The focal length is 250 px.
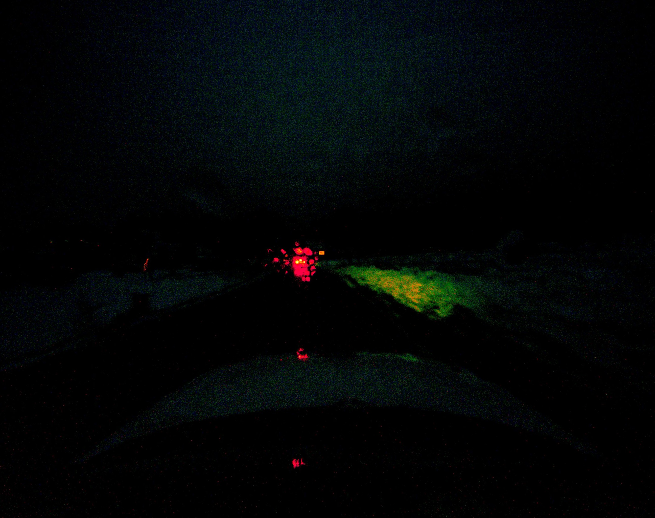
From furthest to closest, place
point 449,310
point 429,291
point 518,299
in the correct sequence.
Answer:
point 429,291 > point 449,310 > point 518,299

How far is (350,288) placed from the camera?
41.9 feet

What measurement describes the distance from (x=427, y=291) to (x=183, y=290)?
1167 inches

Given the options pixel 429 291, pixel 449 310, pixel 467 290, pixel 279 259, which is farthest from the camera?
pixel 279 259

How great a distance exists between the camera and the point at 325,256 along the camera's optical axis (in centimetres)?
4099

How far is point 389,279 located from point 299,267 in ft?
113

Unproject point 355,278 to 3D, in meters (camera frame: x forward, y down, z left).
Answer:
(16.06, 1.32, -1.54)

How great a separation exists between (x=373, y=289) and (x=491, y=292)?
5826 mm

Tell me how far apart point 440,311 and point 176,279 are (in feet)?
148

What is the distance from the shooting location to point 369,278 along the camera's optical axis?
45.2 ft

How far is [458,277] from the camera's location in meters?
6.87

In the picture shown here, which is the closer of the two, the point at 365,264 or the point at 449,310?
the point at 449,310

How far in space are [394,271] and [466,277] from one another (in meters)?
6.10

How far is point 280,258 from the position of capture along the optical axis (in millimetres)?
73011

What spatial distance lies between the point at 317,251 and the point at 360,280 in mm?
27097

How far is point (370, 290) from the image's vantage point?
35.7ft

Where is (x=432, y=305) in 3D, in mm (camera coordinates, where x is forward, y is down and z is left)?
(5823, 1115, -2380)

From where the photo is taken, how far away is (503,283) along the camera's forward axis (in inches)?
204

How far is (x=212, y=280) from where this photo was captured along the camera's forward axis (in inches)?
1525

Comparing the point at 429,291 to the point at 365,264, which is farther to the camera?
the point at 365,264

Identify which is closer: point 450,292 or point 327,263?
point 450,292

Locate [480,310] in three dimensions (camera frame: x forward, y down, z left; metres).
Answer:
(4.55, 0.98, -2.75)

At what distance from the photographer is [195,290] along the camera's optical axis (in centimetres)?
2674
